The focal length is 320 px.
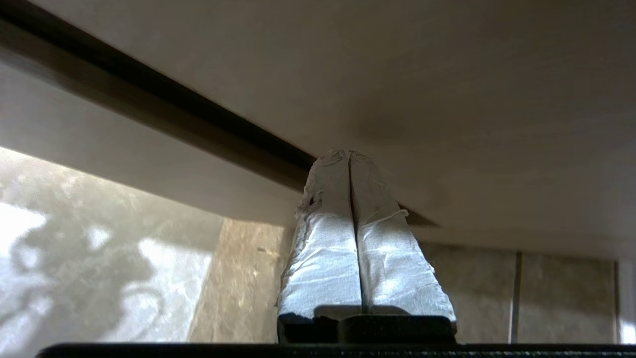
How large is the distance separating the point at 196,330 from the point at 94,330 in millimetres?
159

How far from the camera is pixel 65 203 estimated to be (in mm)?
493

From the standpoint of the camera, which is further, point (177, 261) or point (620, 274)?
point (177, 261)

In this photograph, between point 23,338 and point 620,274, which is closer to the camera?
point 620,274

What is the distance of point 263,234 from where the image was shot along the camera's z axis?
52.7 cm

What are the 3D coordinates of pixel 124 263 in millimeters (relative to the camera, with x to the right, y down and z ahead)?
(-326, 141, 538)

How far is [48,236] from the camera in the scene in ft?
1.57

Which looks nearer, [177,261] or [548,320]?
[548,320]

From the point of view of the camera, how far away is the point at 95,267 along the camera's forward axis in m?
0.51

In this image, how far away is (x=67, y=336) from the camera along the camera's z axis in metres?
0.48

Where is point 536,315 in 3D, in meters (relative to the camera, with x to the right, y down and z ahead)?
(0.160, 0.100, 0.233)

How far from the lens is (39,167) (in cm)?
47.5

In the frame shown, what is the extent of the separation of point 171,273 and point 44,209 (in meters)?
0.22

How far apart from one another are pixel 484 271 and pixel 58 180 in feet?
1.92

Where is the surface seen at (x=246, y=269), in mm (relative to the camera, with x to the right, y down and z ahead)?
(-118, 149, 531)

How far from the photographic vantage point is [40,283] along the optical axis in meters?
0.47

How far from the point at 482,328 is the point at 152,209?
0.54 meters

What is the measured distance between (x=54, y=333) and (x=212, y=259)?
9.95 inches

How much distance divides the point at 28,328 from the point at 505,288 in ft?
2.00

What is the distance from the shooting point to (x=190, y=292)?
604mm

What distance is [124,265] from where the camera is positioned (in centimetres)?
53.8
